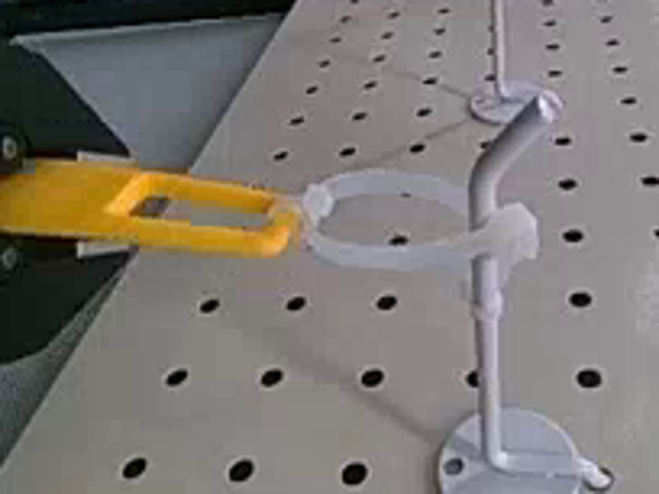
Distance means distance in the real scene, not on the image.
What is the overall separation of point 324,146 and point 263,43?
0.199 m

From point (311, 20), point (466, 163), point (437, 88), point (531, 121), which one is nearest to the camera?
point (531, 121)

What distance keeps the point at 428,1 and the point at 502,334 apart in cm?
26.3

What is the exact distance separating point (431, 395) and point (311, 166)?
12.6 cm

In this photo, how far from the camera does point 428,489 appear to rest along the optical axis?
16.5cm

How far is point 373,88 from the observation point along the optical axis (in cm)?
33.0

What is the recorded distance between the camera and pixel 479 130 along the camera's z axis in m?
0.280

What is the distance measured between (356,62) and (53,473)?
9.20 inches

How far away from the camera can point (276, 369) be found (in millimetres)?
204

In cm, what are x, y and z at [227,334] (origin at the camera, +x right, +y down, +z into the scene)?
(-3.0, 2.6, 22.0)

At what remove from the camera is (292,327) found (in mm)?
216

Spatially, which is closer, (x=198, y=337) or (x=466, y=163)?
(x=198, y=337)

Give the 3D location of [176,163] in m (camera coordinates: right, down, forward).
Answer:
(-0.076, -0.043, 0.364)

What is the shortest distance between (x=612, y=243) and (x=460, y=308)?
5.5 cm

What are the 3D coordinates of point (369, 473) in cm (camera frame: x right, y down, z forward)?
(1.0, 5.4, 17.2)

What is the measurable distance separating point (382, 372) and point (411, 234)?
0.060 m

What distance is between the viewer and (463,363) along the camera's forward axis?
0.191 m

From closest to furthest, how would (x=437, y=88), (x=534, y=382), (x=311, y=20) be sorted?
(x=534, y=382)
(x=437, y=88)
(x=311, y=20)

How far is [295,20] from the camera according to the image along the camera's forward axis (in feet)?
1.347

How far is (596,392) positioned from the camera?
0.570 ft

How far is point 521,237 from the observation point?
10.6 cm

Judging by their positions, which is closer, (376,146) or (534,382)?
(534,382)
